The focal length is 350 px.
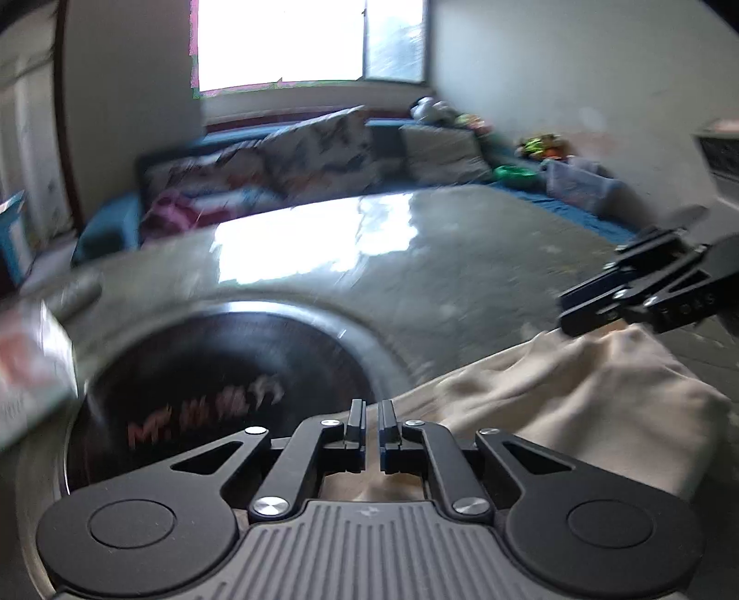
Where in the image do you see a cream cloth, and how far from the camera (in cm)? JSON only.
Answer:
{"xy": [578, 397], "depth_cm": 17.9}

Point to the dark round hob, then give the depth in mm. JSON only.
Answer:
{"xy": [217, 383], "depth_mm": 224}

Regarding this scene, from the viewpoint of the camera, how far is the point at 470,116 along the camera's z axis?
7.820 feet

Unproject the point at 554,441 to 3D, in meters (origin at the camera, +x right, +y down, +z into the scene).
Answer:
(0.095, 0.062, 0.152)

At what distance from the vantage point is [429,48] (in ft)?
8.406

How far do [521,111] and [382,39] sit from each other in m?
1.439

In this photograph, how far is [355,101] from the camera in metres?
2.479

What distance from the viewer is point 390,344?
0.255 m

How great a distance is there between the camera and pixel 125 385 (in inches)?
8.43

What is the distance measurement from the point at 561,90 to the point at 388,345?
2633 mm

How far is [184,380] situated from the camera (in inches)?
8.81

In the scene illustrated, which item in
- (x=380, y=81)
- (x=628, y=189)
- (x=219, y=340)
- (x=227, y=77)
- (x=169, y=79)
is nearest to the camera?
(x=219, y=340)

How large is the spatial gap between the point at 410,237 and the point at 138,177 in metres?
1.689

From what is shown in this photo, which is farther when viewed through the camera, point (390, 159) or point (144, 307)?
point (390, 159)

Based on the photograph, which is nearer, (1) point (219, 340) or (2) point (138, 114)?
(1) point (219, 340)

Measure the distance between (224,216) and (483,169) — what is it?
1742mm

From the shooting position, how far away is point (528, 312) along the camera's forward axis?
0.295m

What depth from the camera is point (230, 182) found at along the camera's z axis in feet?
4.992

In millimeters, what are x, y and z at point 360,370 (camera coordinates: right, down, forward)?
(-7, 33, 235)
